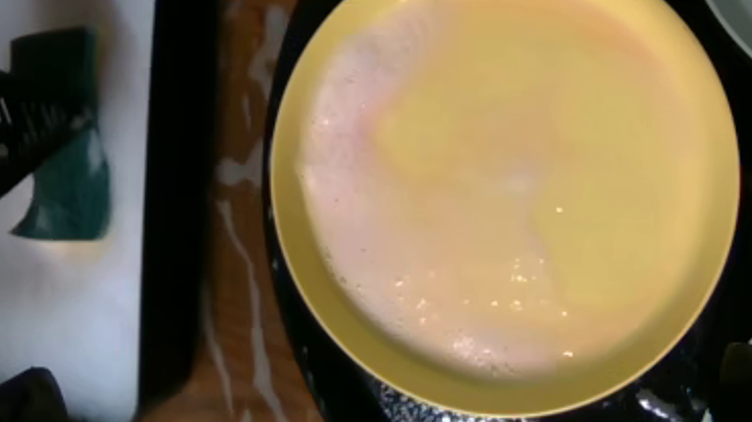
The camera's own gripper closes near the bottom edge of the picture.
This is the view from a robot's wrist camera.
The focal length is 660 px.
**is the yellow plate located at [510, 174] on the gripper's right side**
Yes.

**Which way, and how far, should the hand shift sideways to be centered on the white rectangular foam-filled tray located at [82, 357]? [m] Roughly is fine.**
Left 0.15 metres.

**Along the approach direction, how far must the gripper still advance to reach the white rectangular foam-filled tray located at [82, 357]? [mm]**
199 millimetres.

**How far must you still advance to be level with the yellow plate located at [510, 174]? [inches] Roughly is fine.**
7 inches.

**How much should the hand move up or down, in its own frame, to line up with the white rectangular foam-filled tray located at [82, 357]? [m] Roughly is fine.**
Down 0.16 metres.

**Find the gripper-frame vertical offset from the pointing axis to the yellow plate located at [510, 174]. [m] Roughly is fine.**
Down 0.04 metres.

